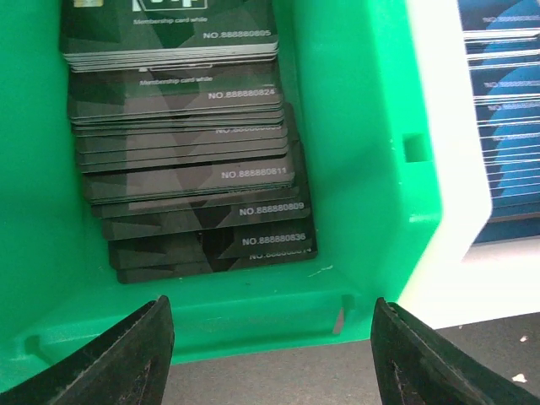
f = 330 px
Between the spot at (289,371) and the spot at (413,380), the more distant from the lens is the spot at (289,371).
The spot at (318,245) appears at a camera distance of 0.144 meters.
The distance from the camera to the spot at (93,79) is 0.133 meters.
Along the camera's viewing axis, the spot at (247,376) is 0.142 meters out.
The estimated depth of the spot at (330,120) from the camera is 0.114 meters.
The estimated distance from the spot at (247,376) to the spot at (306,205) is 0.078 meters.
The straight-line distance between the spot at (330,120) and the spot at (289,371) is 0.107 meters.
